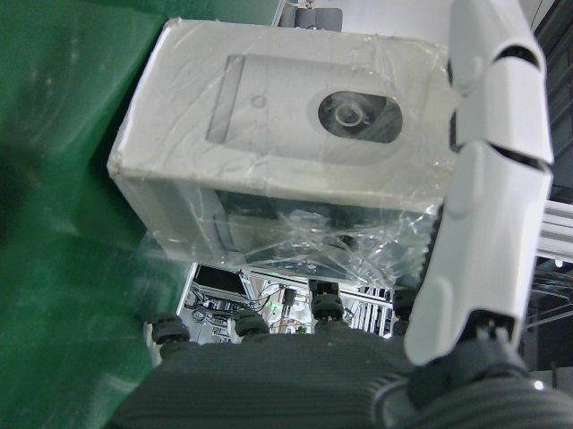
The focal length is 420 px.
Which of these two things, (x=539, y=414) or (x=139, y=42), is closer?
(x=539, y=414)

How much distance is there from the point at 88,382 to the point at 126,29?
0.152 m

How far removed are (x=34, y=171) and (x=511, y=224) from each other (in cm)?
13.0

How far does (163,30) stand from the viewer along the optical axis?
18.1cm

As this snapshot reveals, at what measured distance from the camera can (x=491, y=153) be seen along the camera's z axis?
83mm

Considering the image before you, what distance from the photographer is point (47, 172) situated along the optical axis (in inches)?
5.18

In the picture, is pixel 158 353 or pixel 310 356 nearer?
pixel 310 356

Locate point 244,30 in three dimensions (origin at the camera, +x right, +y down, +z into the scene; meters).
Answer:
(-0.018, -0.077, 0.170)

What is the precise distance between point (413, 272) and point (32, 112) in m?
0.142

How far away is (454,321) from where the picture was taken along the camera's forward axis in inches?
3.06

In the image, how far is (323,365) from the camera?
8.9cm

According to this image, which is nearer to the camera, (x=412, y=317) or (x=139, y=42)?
(x=412, y=317)

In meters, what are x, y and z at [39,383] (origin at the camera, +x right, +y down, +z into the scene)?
(-0.090, 0.061, 0.150)

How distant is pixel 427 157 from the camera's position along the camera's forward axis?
13.7cm

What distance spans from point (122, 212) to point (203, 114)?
0.062 metres

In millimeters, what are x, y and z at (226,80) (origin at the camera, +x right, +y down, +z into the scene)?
(-24, -54, 165)

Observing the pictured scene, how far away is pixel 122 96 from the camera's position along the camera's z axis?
0.548ft

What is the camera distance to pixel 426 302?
8.4 cm

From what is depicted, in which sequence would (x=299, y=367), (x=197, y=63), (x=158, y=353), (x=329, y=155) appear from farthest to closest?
(x=158, y=353) → (x=197, y=63) → (x=329, y=155) → (x=299, y=367)

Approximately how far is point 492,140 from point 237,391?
0.072 meters

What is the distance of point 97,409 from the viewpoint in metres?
0.200

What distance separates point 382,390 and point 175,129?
0.386 feet

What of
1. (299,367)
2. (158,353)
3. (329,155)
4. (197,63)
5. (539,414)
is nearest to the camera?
(539,414)
